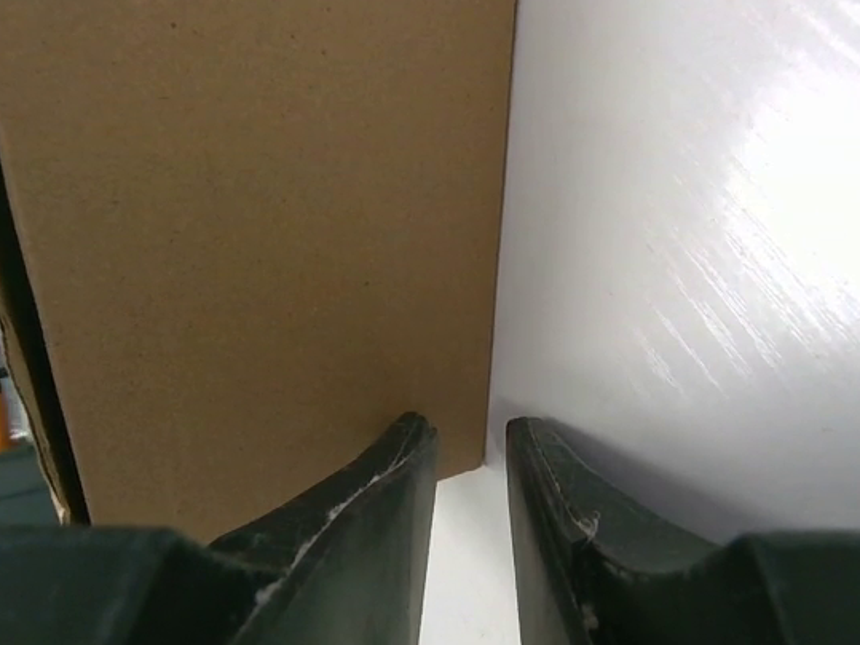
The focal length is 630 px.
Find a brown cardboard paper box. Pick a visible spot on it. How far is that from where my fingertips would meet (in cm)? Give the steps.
Where the fingertips would meet: at (472, 426), depth ≈ 14.9 cm
Brown cardboard paper box: at (254, 160), depth ≈ 10.7 cm
Forward = object depth − fingertip depth = 10.7 − 14.9 = -4.2 cm
Right of the fingertips ≈ -3.7 cm
Down from the fingertips ≈ -5.1 cm
Total distance = √(forward² + right² + down²) = √((-4.2)² + (-3.7)² + (-5.1)²) = 7.6 cm
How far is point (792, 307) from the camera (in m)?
0.09
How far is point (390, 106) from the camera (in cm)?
11.6
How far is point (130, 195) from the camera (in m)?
0.10
